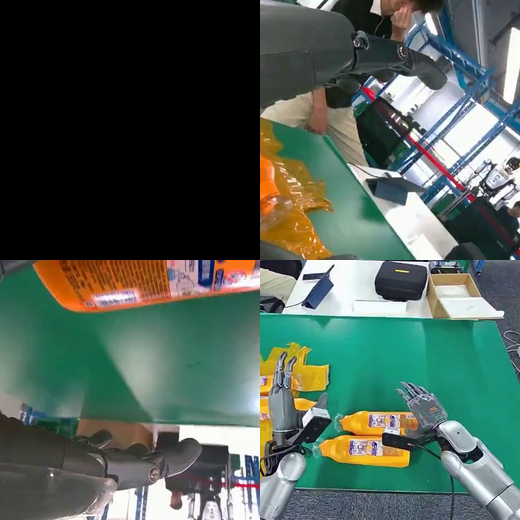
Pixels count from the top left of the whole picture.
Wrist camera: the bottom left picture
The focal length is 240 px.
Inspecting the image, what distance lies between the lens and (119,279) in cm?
14.2

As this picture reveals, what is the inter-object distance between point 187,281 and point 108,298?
5.2cm

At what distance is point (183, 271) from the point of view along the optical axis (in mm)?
133

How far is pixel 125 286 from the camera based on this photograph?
0.147 metres

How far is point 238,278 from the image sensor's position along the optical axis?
0.135 meters

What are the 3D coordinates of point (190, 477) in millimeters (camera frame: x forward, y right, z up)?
(1883, 496, -714)

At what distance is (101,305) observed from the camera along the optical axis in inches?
6.59

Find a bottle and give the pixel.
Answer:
(179,279)

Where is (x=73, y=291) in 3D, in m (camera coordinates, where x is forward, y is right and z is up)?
(0.154, -0.036, 0.064)

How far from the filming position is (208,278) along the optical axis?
5.34 inches

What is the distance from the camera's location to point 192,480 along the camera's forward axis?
1.875 meters

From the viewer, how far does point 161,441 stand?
88.0cm
